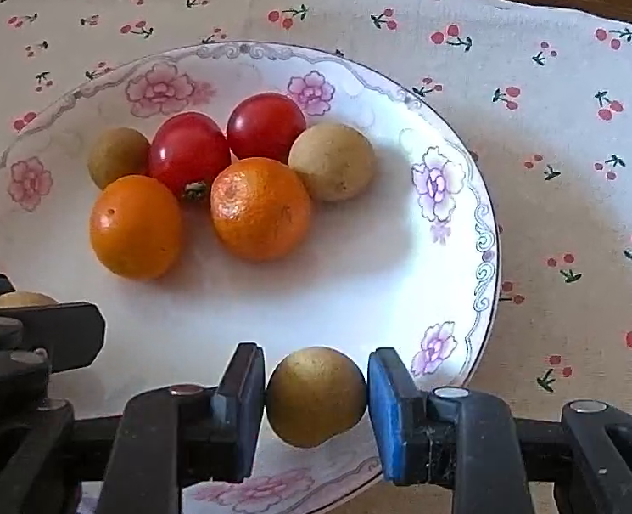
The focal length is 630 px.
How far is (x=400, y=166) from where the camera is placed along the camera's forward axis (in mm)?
226

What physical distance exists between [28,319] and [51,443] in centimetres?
8.1

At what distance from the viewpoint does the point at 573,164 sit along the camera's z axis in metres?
0.242

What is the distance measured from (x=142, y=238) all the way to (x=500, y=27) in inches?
7.73

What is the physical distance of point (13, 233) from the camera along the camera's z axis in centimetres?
21.9

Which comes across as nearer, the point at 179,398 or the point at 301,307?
the point at 179,398

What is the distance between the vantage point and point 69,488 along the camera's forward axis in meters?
0.084

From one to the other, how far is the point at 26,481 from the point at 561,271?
0.195m

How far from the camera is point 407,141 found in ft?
0.735

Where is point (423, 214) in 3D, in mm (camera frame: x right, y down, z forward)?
(37, -14, 216)

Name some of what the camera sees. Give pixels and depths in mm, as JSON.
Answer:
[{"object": "white flowered plate", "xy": [460, 218], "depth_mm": 201}]

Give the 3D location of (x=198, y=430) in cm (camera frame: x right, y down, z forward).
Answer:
(-1.9, 2.9, 10.0)

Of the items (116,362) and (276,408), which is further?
(116,362)

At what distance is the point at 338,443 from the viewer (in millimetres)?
171

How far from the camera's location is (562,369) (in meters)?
0.198

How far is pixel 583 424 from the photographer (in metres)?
0.087

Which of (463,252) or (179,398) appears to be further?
(463,252)

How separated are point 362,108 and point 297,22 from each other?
0.090m
